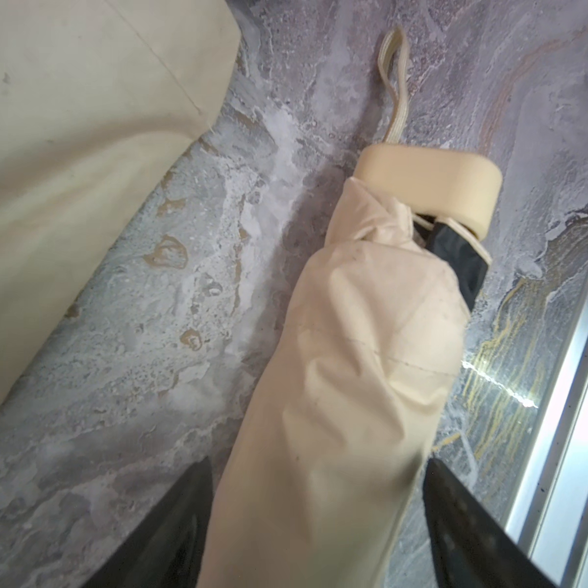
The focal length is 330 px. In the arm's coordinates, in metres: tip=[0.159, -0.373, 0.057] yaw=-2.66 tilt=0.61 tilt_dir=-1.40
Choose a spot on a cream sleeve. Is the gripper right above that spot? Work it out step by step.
Cream sleeve: pixel (308, 433)
Spot straight below the gripper: (318, 475)
Offset right in the image ≈ -0.003 m
Offset up in the image ≈ 0.012 m
Image right, in the arm's axes = (cos(yaw), sin(yaw)) = (cos(-2.66), sin(-2.66)) = (-0.886, -0.463)
Image up, in the arm's axes = (-sin(yaw), cos(yaw)) = (0.463, -0.886)
Move = offset right · image right + offset up · image up = -0.003 · (-0.886, -0.463) + 0.012 · (0.463, -0.886) = (0.008, -0.009) m
Goal = tip + move = (0.159, -0.373) + (0.008, -0.009) = (0.167, -0.382) m
Length of the move = √(0.008² + (-0.009)²) = 0.012 m
Lined up (within 0.02 m)? 0.012 < 0.02, so yes
